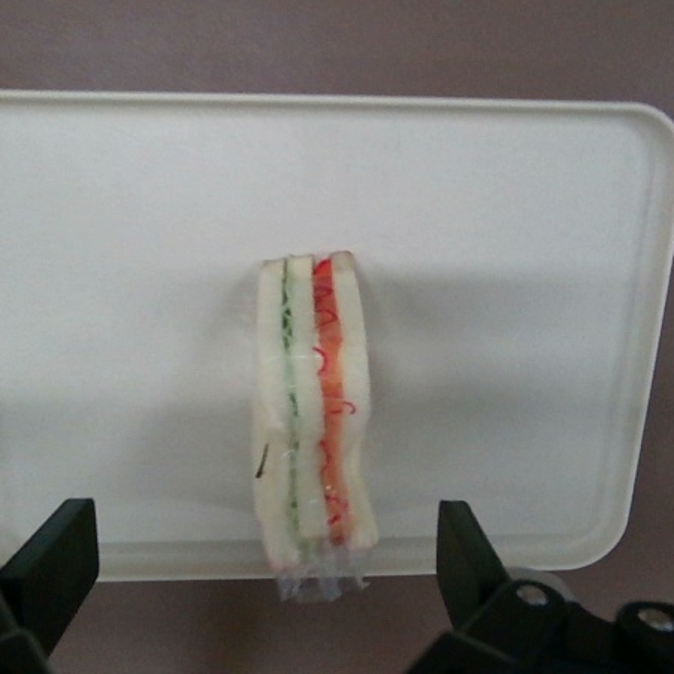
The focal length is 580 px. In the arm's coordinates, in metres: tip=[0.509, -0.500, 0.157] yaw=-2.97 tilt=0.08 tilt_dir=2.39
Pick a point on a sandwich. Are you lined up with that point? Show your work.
Sandwich: at (311, 419)
Spot straight below the gripper: (275, 398)
Error right in the picture ≈ 0.015 m
Error up in the picture ≈ -0.009 m
Picture right, in the arm's axes = (cos(yaw), sin(yaw)) = (cos(-2.97), sin(-2.97)) = (-0.985, -0.171)
Picture up, in the arm's axes = (-sin(yaw), cos(yaw)) = (0.171, -0.985)
Move = error right · picture right + error up · picture up = 0.015 · (-0.985, -0.171) + (-0.009) · (0.171, -0.985) = (-0.016, 0.006) m
Goal = tip + move = (0.509, -0.500) + (-0.016, 0.006) = (0.493, -0.494) m
Distance to move = √((-0.016)² + 0.006²) = 0.017 m
Lined up (within 0.02 m)? 0.017 < 0.02, so yes
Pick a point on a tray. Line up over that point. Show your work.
Tray: at (57, 256)
Spot straight below the gripper: (275, 398)
Error right in the picture ≈ -0.111 m
Error up in the picture ≈ 0.056 m
Picture right, in the arm's axes = (cos(yaw), sin(yaw)) = (cos(-2.97), sin(-2.97)) = (-0.985, -0.171)
Picture up, in the arm's axes = (-sin(yaw), cos(yaw)) = (0.171, -0.985)
Move = error right · picture right + error up · picture up = -0.111 · (-0.985, -0.171) + 0.056 · (0.171, -0.985) = (0.119, -0.036) m
Goal = tip + move = (0.509, -0.500) + (0.119, -0.036) = (0.628, -0.536) m
Distance to move = √(0.119² + (-0.036)²) = 0.124 m
Already lined up (within 0.02 m)? 0.124 ≥ 0.02, so no
